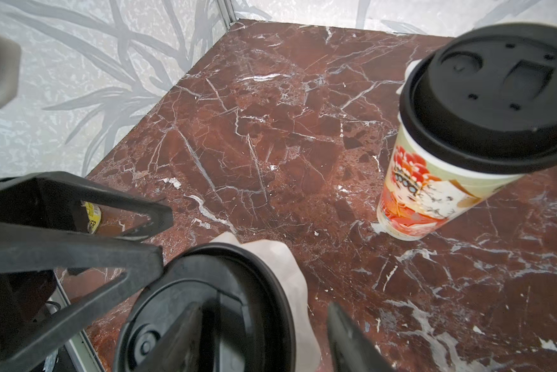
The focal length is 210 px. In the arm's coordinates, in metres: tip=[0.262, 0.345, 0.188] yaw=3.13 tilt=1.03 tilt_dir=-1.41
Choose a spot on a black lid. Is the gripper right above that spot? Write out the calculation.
Black lid: at (488, 114)
Where the gripper would land: (263, 311)
Gap right in the picture: about 0.116 m
Gap up in the picture: about 0.080 m
Picture right, in the arm's axes = (cos(yaw), sin(yaw)) = (cos(3.13), sin(3.13)) = (-1.000, 0.012)
Picture up, in the arm's axes = (-sin(yaw), cos(yaw)) = (-0.012, -1.000)
Move = gap right * picture right + gap up * picture up = 0.116 * (-1.000, 0.012) + 0.080 * (-0.012, -1.000) = (-0.117, -0.079) m
Target = tip + move = (0.262, 0.345) + (-0.117, -0.079) = (0.145, 0.266) m
Distance to move = sqrt((-0.117)^2 + (-0.079)^2) = 0.141 m
Lined up (within 0.02 m)? 0.141 >= 0.02, so no
